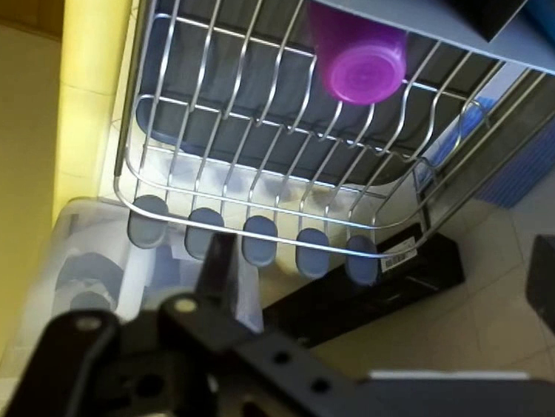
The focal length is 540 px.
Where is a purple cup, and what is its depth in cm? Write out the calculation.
Location: (365, 65)
Edges: (314, 47), (404, 76)
Apparent size = √((404 − 314)² + (76 − 47)²) = 95 px
Real size ≈ 6.6 cm
Distance from the camera = focal length × real size / apparent size = 540 × 6.6 / 95 = 37.5 cm
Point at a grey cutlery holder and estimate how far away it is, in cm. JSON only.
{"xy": [408, 6], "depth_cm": 32.3}
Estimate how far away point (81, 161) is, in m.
0.632
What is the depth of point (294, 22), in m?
0.441
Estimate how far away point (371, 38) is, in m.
0.352
